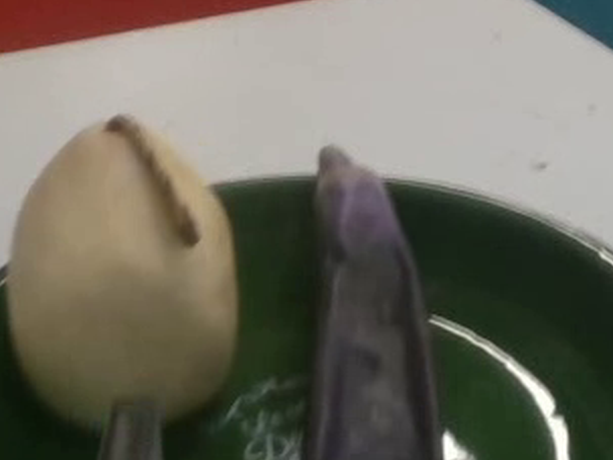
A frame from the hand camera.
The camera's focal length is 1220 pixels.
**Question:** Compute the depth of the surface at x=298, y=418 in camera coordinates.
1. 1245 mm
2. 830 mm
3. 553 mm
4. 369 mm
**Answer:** 4

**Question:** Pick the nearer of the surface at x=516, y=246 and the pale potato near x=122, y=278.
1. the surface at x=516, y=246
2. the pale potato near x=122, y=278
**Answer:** 2

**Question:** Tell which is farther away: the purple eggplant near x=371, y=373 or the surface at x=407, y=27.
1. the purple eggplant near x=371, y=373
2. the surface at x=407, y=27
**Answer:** 2

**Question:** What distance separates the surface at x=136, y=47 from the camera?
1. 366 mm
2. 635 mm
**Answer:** 2

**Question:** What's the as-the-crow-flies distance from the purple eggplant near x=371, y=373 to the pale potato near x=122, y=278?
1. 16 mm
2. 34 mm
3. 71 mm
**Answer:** 3

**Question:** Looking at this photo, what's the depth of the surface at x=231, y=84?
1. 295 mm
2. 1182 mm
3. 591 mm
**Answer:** 3

